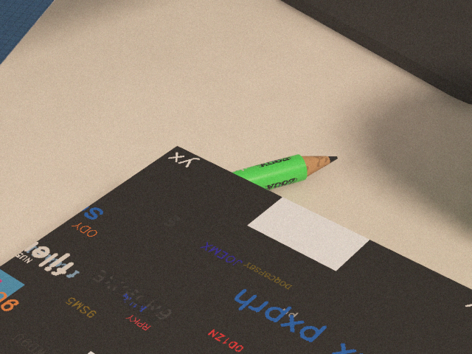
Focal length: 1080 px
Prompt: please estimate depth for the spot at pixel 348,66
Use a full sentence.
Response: The spot at pixel 348,66 appears at a camera distance of 18.2 in.

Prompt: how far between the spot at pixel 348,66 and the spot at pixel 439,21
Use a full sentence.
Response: A string stretched from the spot at pixel 348,66 to the spot at pixel 439,21 would measure 1.9 in.

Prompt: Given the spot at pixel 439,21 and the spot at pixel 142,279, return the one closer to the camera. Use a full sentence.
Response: Between the spot at pixel 439,21 and the spot at pixel 142,279, the one closer to the camera is the spot at pixel 142,279.

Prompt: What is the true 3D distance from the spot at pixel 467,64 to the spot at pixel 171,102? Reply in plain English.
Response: Straight-line distance, the spot at pixel 467,64 to the spot at pixel 171,102: 4.9 in.

